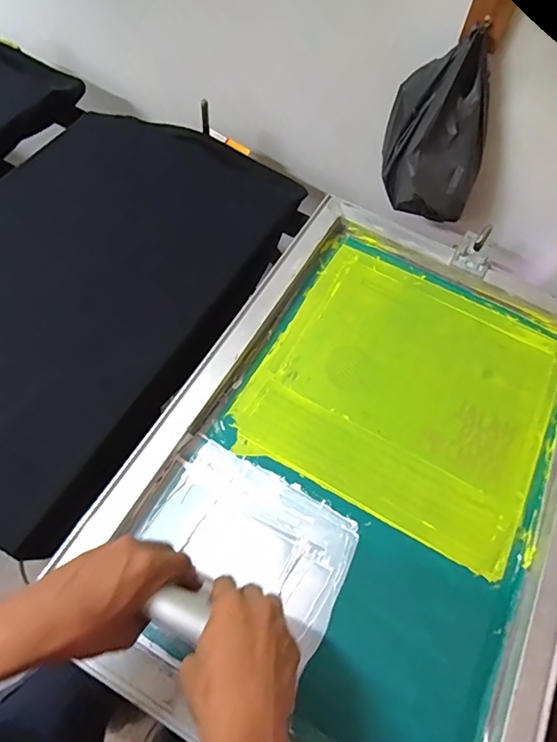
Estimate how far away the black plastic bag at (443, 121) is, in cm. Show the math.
Opposite edges: (476, 24), (440, 222)
Physical size ≈ 28.1 cm
Size in the image = √((476 − 440)² + (222 − 24)²) = 201 px
Focal length ≈ 470 px
Distance from the camera = focal length × physical size ÷ size in the image = 470 × 28.1 ÷ 201 = 65.7 cm
